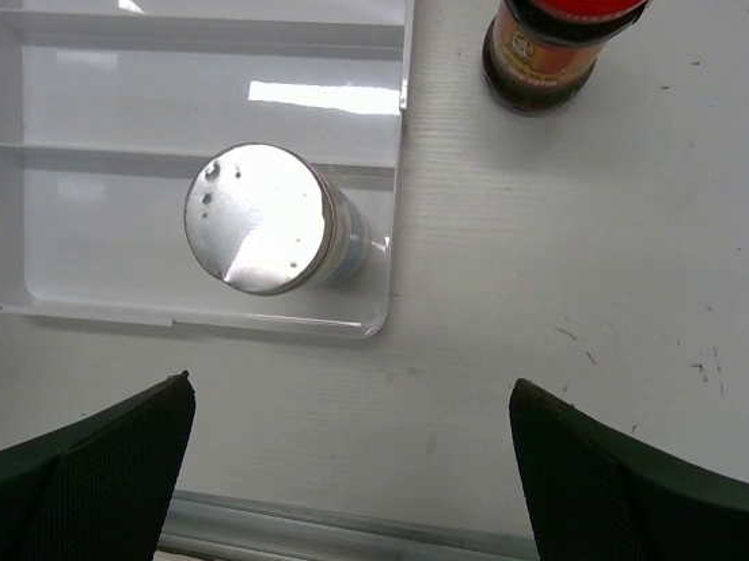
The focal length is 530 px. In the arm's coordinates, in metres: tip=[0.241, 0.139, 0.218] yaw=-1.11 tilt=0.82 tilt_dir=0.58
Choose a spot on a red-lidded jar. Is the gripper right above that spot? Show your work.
Red-lidded jar: at (555, 54)
Going straight down, the gripper lands at: (402, 333)
Offset right in the picture ≈ 0.077 m
Offset up in the picture ≈ 0.139 m
Picture right, in the arm's axes = (cos(yaw), sin(yaw)) = (cos(-1.11), sin(-1.11)) = (0.445, -0.896)
Picture up, in the arm's axes = (-sin(yaw), cos(yaw)) = (0.896, 0.445)
Move = offset right × picture right + offset up × picture up = 0.077 × (0.445, -0.896) + 0.139 × (0.896, 0.445) = (0.159, -0.007) m
New position = tip + move = (0.241, 0.139) + (0.159, -0.007) = (0.400, 0.132) m
Length of the move = √(0.159² + (-0.007)²) = 0.159 m
Lined up (within 0.02 m)? 0.159 ≥ 0.02, so no
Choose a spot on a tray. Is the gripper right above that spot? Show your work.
Tray: at (75, 134)
Going straight down, the gripper lands at: (402, 333)
Offset right in the picture ≈ -0.224 m
Offset up in the picture ≈ 0.134 m
Picture right, in the arm's axes = (cos(yaw), sin(yaw)) = (cos(-1.11), sin(-1.11)) = (0.445, -0.896)
Picture up, in the arm's axes = (-sin(yaw), cos(yaw)) = (0.896, 0.445)
Move = offset right × picture right + offset up × picture up = -0.224 × (0.445, -0.896) + 0.134 × (0.896, 0.445) = (0.020, 0.260) m
New position = tip + move = (0.241, 0.139) + (0.020, 0.260) = (0.261, 0.399) m
Length of the move = √(0.020² + 0.260²) = 0.261 m
Lined up (within 0.02 m)? 0.261 ≥ 0.02, so no
